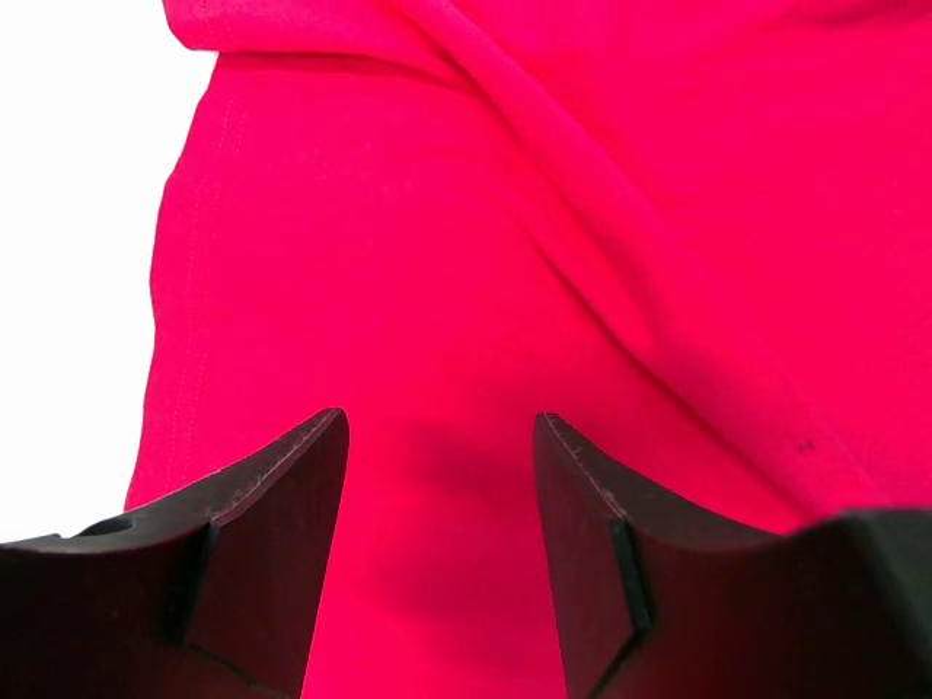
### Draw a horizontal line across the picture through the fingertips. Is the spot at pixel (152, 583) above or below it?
below

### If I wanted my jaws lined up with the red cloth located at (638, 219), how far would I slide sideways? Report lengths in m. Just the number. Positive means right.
+0.063

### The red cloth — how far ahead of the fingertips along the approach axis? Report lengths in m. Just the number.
0.071

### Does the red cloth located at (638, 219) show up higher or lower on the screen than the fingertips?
higher

